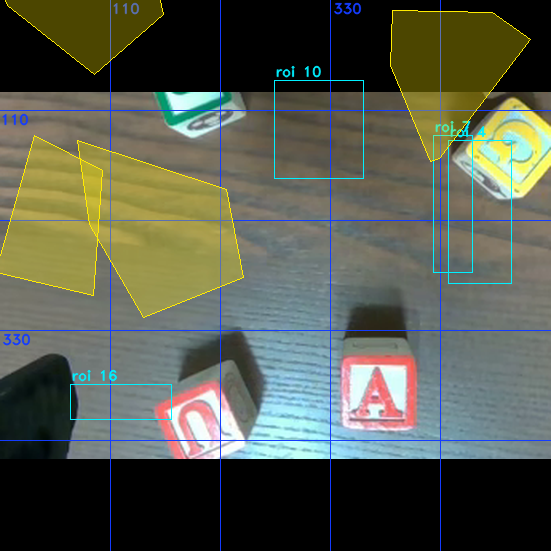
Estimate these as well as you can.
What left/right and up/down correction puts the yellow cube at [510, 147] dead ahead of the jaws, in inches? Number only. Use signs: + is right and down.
(3.0, 0.0)
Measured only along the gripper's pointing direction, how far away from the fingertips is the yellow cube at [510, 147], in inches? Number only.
4.9
